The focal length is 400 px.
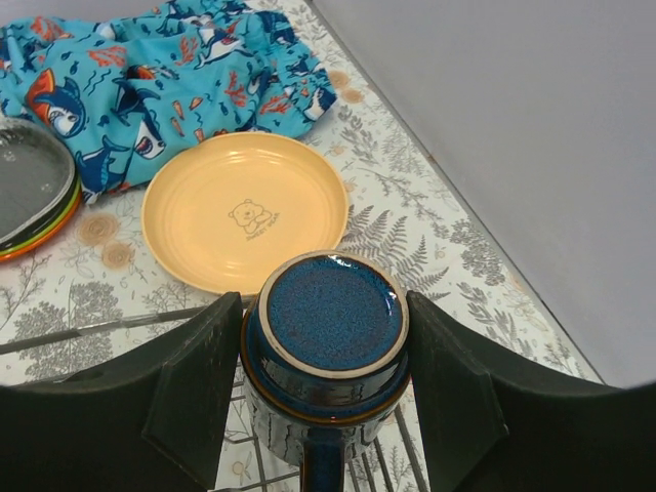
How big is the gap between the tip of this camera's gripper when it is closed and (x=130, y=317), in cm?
27.0

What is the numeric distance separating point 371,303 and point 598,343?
0.332m

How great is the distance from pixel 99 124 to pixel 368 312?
1.250 ft

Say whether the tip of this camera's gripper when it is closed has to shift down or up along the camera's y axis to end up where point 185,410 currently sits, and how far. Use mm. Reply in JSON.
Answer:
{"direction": "down", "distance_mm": 17}

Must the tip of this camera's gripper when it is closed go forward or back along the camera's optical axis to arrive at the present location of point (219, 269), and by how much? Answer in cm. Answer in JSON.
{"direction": "forward", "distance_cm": 22.9}

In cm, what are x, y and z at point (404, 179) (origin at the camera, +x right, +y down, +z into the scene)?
(8.7, -8.1, 46.2)

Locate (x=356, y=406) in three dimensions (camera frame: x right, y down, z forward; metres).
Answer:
(0.008, 0.048, 0.122)

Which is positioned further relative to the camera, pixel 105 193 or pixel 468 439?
pixel 105 193

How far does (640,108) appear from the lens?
27.1 cm

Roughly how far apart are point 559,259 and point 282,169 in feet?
0.962

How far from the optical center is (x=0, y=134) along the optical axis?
0.404 meters

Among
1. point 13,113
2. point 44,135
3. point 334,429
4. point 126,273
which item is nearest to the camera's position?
point 334,429

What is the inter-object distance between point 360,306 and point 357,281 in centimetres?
1.0

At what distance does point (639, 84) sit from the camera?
0.267 metres

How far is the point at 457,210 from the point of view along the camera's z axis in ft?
1.454

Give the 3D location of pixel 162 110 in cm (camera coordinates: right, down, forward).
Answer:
(-17.2, -14.5, 41.5)

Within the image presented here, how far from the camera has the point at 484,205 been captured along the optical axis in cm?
44.4

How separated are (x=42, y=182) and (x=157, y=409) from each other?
1.364 ft

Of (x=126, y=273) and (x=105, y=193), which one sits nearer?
(x=126, y=273)

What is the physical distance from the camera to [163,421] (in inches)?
3.08

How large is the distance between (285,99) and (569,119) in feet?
1.002

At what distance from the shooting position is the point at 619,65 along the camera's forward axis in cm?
27.4

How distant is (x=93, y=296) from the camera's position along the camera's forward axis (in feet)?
1.184

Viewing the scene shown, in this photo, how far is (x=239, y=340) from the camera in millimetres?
140

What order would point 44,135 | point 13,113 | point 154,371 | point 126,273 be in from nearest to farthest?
1. point 154,371
2. point 126,273
3. point 44,135
4. point 13,113

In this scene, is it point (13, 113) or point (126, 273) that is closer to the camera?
point (126, 273)

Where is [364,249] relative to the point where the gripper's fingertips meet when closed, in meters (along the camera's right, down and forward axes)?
(0.038, -0.020, 0.258)
